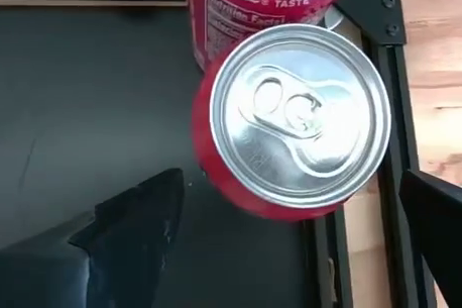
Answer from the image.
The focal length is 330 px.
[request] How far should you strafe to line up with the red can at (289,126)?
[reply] 0.002 meters left
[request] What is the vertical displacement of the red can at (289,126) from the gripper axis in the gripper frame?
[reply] 0.021 meters up
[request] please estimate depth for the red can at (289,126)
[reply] 0.099 meters
